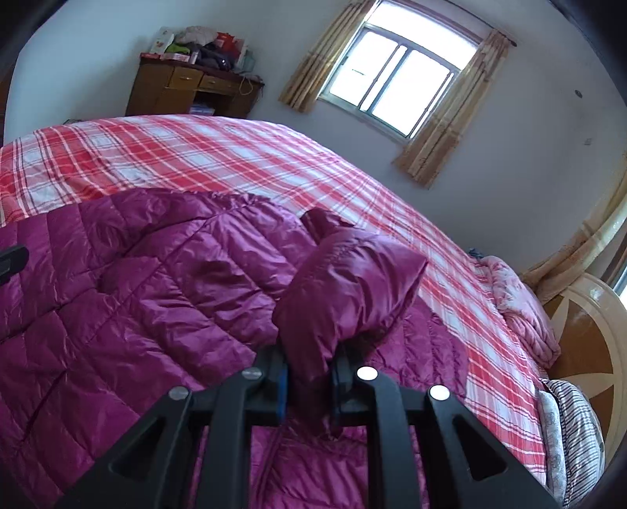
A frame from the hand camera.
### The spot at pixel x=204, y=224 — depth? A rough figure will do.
about 23 cm

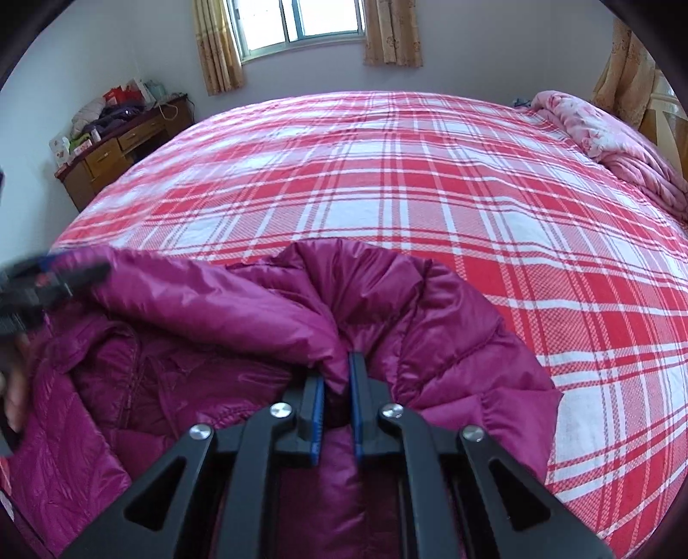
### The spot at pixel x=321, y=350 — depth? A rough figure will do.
about 11 cm

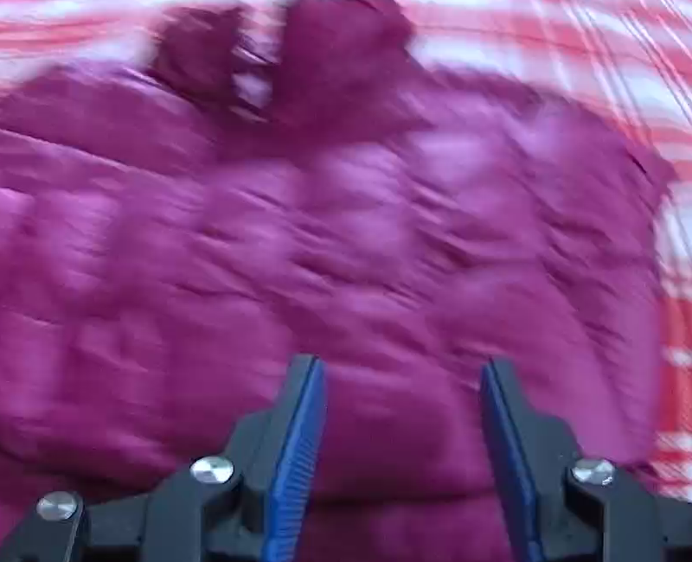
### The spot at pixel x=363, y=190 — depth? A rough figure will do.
about 24 cm

